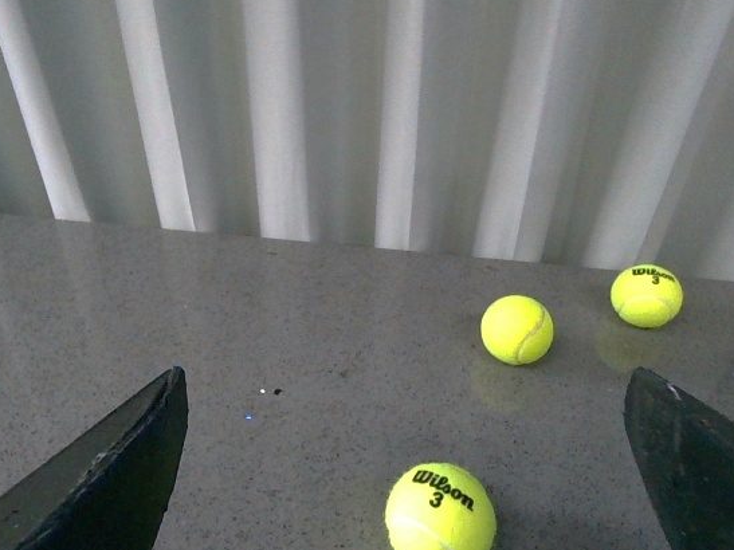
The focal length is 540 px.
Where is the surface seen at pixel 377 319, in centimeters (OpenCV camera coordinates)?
(1.1, 4.9, 58.7)

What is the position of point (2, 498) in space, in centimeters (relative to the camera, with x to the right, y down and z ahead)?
(-4.6, 2.8, 6.5)

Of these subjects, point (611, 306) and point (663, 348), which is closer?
point (663, 348)

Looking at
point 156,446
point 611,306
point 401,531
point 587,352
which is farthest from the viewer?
point 611,306

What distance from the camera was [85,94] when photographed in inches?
26.53

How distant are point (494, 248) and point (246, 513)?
46.6cm

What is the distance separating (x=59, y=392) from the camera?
472 millimetres

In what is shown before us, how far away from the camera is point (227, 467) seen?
1.348ft

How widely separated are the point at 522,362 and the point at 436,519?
0.784 ft

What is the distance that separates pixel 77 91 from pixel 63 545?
741 mm

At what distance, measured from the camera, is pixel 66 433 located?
432mm

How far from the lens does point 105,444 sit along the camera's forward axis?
7.5 cm

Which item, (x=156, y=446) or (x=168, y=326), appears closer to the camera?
(x=156, y=446)

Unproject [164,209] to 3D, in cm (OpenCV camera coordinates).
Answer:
(-28.4, -9.1, 74.2)

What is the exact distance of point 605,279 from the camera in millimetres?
684

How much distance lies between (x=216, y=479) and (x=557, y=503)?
0.256 meters

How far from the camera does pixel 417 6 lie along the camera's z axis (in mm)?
551

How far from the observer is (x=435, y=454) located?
0.432 meters

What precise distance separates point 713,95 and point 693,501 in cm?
62.4

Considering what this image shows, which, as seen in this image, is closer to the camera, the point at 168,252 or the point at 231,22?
the point at 231,22

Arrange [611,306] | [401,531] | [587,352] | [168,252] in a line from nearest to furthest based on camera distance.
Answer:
[401,531] < [587,352] < [611,306] < [168,252]

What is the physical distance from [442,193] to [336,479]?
1.294ft

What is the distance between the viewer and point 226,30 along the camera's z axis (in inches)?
24.02
